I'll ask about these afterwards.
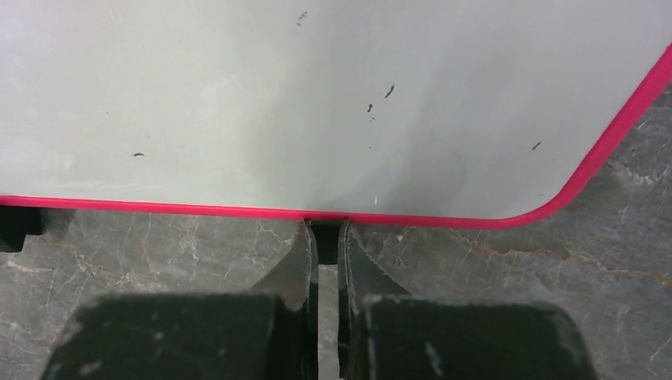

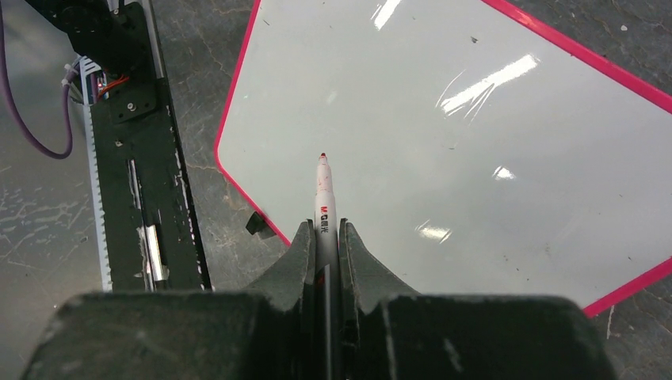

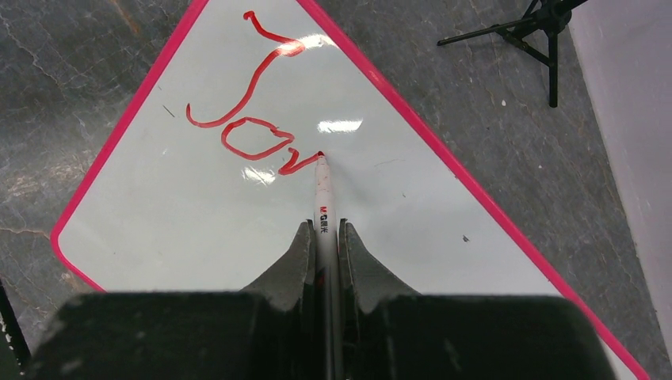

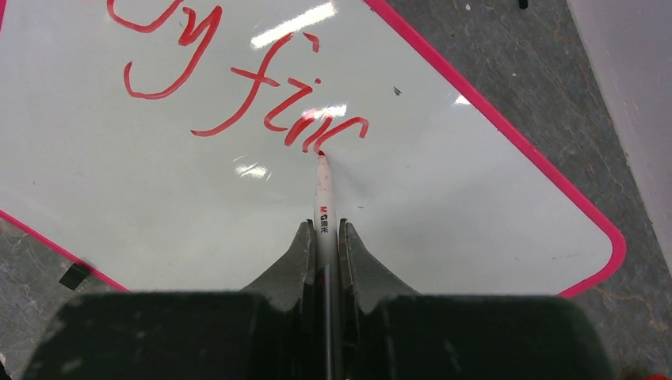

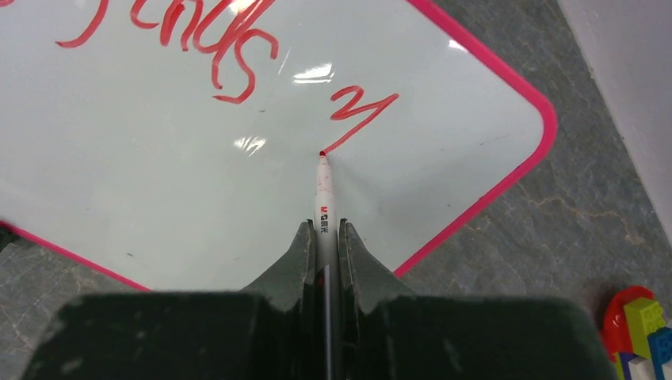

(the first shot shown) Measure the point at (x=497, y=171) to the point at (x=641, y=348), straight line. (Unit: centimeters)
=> 13.2 centimetres.
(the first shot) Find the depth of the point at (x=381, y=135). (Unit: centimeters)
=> 12.2 centimetres.
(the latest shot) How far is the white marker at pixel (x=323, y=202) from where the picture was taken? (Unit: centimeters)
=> 14.0 centimetres.
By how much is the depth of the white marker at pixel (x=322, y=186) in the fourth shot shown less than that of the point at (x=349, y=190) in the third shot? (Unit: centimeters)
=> 4.1 centimetres.
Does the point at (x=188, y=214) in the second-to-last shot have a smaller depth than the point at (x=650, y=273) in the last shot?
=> Yes.
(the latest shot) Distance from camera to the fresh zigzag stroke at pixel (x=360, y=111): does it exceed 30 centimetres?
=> No.
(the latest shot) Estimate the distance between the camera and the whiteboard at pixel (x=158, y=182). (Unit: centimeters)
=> 21.1 centimetres.
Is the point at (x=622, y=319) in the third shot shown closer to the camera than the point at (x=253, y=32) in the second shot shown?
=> No.
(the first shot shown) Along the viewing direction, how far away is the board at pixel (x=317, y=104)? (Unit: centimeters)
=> 11.5 centimetres.
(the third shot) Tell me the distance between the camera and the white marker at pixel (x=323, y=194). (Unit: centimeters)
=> 15.3 centimetres.
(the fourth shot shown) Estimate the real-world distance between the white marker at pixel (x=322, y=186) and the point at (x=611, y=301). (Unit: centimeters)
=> 49.8 centimetres.
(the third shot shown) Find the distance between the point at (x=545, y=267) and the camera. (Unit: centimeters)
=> 19.1 centimetres.
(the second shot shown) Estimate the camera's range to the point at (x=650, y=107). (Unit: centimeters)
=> 17.3 centimetres.
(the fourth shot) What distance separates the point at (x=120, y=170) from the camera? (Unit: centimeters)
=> 21.4 centimetres.
